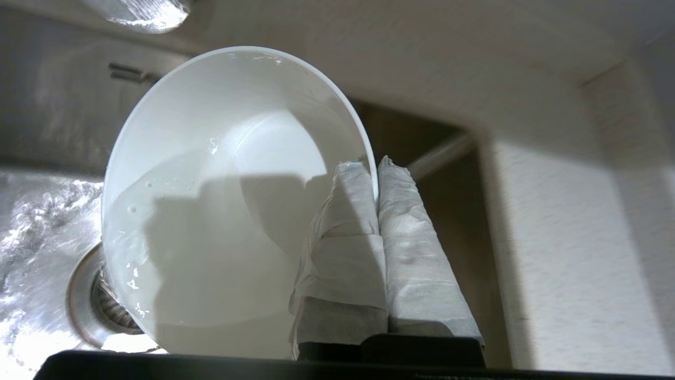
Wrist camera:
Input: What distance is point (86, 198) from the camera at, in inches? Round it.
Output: 13 inches.
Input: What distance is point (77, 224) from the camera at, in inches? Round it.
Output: 13 inches.
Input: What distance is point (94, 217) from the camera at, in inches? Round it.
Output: 13 inches.
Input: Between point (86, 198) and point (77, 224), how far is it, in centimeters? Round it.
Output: 3 centimeters.
